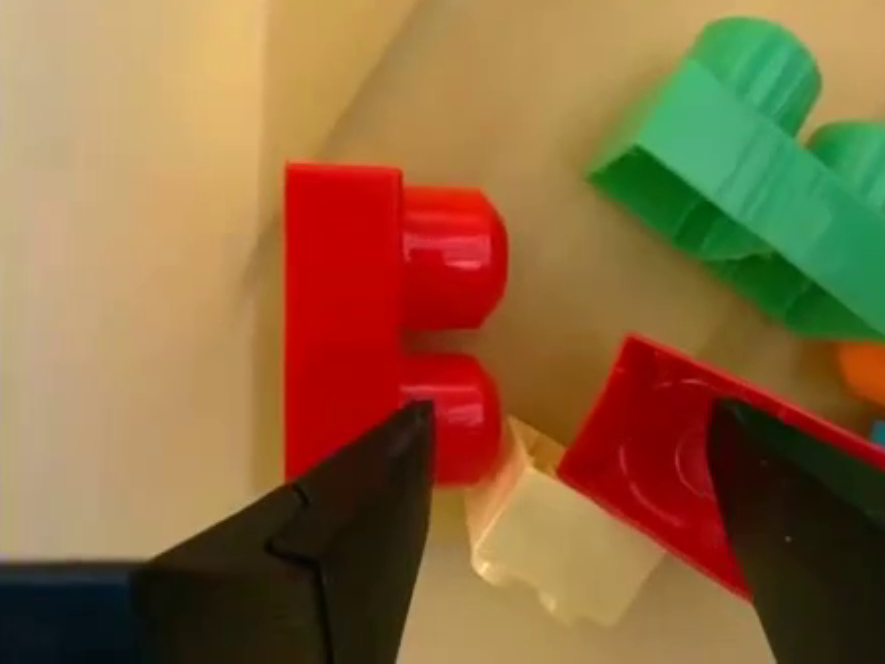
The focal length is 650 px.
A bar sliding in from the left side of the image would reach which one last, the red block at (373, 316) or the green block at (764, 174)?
the green block
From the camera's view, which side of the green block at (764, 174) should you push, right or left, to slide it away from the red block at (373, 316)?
left
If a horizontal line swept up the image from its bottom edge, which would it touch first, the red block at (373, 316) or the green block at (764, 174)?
the red block
